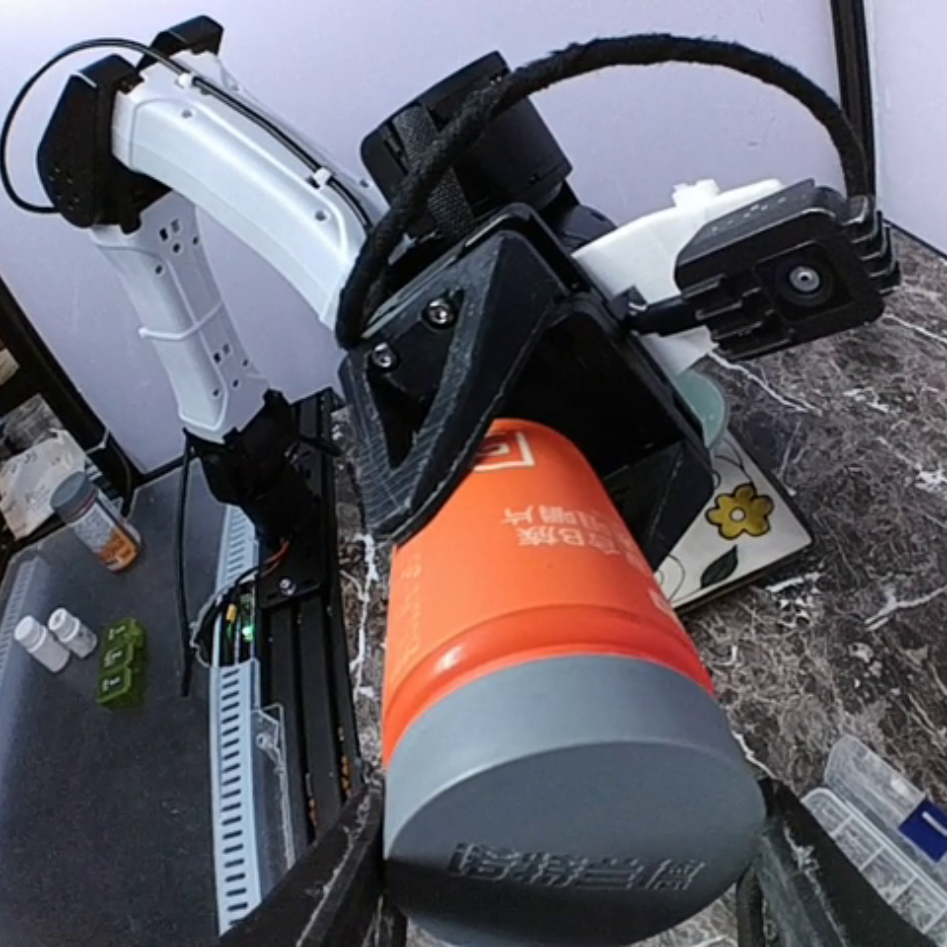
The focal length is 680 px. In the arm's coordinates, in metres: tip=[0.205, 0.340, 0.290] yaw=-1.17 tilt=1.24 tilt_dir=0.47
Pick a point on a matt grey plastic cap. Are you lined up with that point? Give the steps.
Matt grey plastic cap: at (577, 803)
Going straight down, the gripper lands at: (572, 818)
Offset right in the image ≈ 0.006 m
Offset up in the image ≈ -0.006 m (as if seen from straight overhead; perspective puts the point's pixel above the landing spot)
Image right, in the arm's axes = (cos(yaw), sin(yaw)) = (cos(-1.17), sin(-1.17)) = (0.390, -0.921)
Image up, in the arm's axes = (-sin(yaw), cos(yaw)) = (0.921, 0.390)
Move = offset right · image right + offset up · image up = 0.006 · (0.390, -0.921) + (-0.006) · (0.921, 0.390) = (-0.003, -0.008) m
New position = tip + move = (0.205, 0.340) + (-0.003, -0.008) = (0.202, 0.332) m
Length of the move = √((-0.003)² + (-0.008)²) = 0.009 m
Lined up (within 0.02 m)? 0.009 < 0.02, so yes
